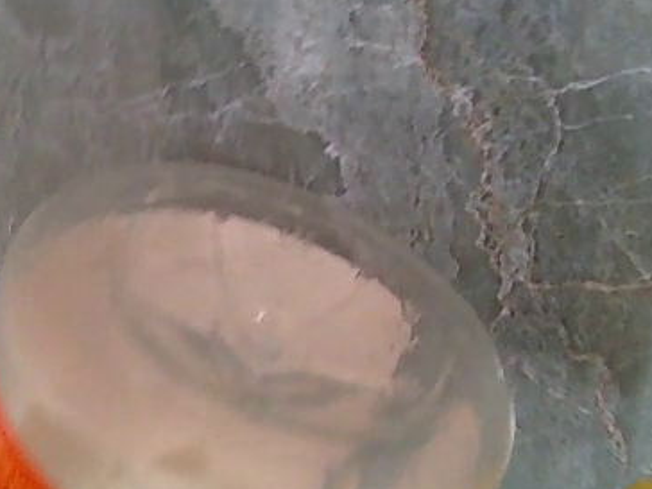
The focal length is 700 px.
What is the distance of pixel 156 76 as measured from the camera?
4.30 inches

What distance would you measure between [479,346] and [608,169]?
0.109ft

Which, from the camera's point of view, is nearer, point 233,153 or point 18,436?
point 18,436

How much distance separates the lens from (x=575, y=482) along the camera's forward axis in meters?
0.12

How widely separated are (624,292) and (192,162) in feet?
0.23

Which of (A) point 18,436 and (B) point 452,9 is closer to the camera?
(A) point 18,436

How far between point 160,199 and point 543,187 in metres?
0.06

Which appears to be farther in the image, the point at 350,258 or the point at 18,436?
the point at 350,258

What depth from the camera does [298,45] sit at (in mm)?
104

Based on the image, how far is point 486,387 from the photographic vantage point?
4.52 inches

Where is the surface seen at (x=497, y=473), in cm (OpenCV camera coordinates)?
(2.9, 3.9, 12.0)

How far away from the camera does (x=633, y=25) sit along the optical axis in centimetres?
9.5

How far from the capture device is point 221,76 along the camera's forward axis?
0.352ft

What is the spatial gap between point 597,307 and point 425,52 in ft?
0.15

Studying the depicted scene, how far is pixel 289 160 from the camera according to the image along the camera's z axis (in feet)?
0.36

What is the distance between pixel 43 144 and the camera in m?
0.12

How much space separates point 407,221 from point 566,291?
26mm

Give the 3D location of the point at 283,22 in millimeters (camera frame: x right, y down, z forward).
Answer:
(-6, -33, 103)

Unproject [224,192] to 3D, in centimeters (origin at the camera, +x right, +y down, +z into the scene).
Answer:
(-1.6, -0.8, 11.0)

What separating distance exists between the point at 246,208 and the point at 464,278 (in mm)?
36

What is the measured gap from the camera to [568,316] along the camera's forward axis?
0.11 m
